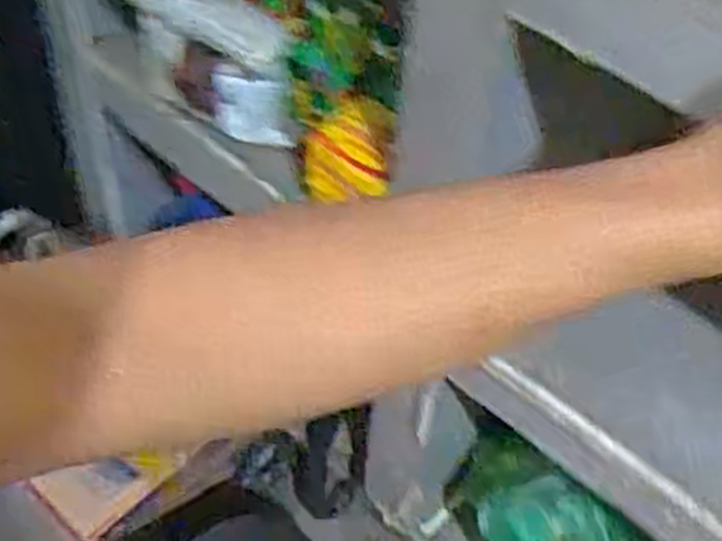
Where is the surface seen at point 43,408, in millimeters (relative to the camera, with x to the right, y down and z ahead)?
(-113, 49, 344)

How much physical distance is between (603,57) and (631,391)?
0.970 ft

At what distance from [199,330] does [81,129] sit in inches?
27.63

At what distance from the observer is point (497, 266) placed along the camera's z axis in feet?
1.131

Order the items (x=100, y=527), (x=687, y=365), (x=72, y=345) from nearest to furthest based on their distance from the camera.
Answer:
(x=72, y=345) < (x=687, y=365) < (x=100, y=527)

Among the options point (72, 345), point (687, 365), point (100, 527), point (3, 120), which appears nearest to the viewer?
point (72, 345)

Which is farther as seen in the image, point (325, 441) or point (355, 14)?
point (325, 441)

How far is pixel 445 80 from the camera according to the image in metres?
0.684

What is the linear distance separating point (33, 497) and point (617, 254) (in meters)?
0.711

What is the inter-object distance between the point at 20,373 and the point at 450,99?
1.431 feet

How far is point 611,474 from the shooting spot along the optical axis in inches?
24.48

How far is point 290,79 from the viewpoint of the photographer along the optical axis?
75.0cm

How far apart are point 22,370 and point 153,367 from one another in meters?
0.046

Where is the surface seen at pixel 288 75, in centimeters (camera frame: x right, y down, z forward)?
(-5.6, -15.2, 74.6)

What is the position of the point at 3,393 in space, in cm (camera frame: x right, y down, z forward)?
(-12.7, 4.4, 34.2)

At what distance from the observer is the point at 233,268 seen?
13.55 inches

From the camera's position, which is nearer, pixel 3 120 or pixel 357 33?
pixel 357 33

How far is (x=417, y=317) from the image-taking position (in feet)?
1.131

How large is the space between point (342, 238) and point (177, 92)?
1.607ft

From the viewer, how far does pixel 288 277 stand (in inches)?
13.49

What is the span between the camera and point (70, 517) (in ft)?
2.910

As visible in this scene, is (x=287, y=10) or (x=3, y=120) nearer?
(x=287, y=10)

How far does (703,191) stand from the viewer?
13.14 inches
